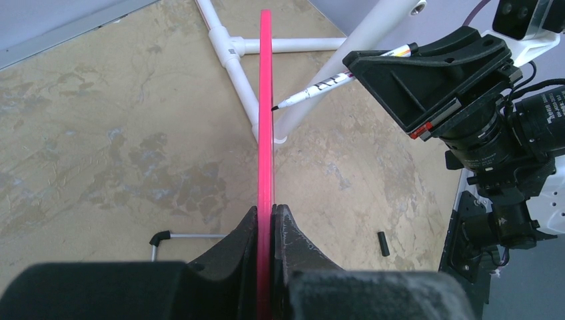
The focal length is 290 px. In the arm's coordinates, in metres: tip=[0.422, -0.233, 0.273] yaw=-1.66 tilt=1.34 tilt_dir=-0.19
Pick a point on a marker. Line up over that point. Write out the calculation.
Marker: pixel (342, 78)
Where the gripper would land: (199, 267)
Gap right in the image ≈ 0.067 m
Gap up in the image ≈ 0.129 m
Image right, in the arm's axes = (cos(yaw), sin(yaw)) = (cos(-1.66), sin(-1.66)) = (-0.089, -0.996)
Image up, in the arm's axes = (-sin(yaw), cos(yaw)) = (0.996, -0.089)
Move = gap right × image right + gap up × image up = 0.067 × (-0.089, -0.996) + 0.129 × (0.996, -0.089) = (0.123, -0.078) m
Target = tip + move = (0.422, -0.233) + (0.123, -0.078) = (0.545, -0.311) m
Distance to move = √(0.123² + (-0.078)²) = 0.146 m
Lined up before moving (within 0.02 m)? 0.146 ≥ 0.02, so no
